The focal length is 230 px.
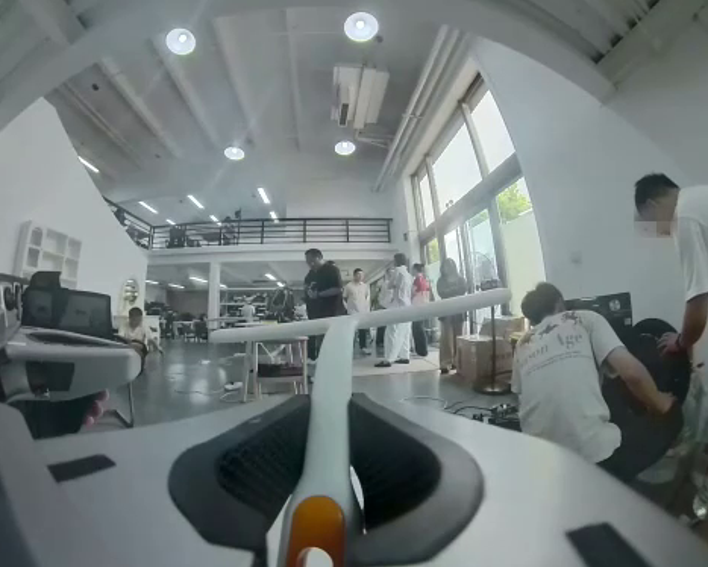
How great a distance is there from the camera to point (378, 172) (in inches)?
255.53

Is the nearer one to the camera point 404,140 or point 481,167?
point 481,167

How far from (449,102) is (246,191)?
18.770ft

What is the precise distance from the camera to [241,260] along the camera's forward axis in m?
5.711

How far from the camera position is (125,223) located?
15.628 feet

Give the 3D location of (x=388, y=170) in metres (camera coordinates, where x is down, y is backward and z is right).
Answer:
(-2.930, -5.600, 0.935)

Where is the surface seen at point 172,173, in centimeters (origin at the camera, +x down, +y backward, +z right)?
(-335.2, -529.9, -542.4)

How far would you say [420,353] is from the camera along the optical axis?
375.4cm

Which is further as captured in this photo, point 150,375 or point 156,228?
point 156,228

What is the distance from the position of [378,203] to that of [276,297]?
4.951 metres

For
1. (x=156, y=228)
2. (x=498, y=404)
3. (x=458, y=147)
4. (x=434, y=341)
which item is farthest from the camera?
(x=156, y=228)

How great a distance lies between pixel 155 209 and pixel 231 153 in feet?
12.046

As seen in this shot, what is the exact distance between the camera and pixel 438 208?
4.455m

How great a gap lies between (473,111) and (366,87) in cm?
203.3

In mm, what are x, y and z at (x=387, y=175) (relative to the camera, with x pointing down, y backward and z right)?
(-2892, -5787, 918)

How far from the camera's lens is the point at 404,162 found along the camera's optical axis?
5137 millimetres

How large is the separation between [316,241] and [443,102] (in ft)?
14.009

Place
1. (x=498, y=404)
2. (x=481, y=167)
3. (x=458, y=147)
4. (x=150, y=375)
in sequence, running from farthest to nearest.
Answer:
(x=458, y=147), (x=481, y=167), (x=150, y=375), (x=498, y=404)

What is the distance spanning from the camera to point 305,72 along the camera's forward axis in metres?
3.633

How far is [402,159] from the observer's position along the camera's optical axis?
515.8 cm

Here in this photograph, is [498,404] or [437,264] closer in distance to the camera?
[498,404]

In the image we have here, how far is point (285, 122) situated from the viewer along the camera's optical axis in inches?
194.54

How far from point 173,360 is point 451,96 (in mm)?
6580
